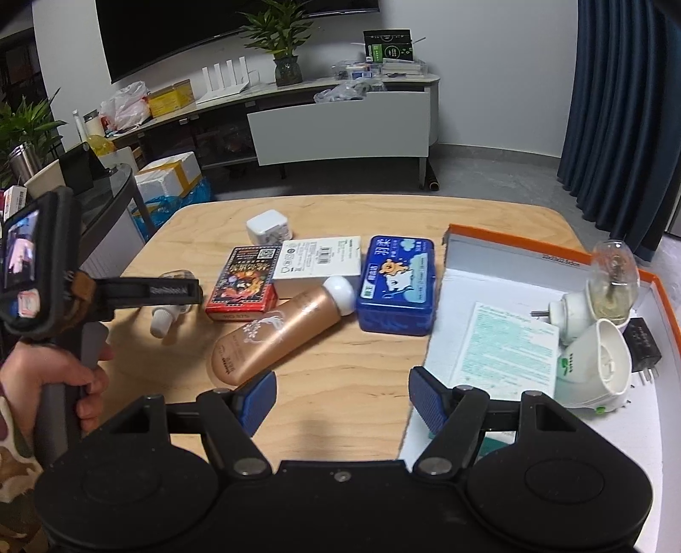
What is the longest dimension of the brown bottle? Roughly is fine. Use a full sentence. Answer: The physical length of the brown bottle comes to roughly 5 in.
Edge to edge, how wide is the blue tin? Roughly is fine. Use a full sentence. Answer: In reality, the blue tin is 2 in wide.
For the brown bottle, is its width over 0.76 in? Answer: Yes.
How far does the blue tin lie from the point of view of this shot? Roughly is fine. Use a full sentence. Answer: In camera coordinates, the blue tin has a depth of 9 in.
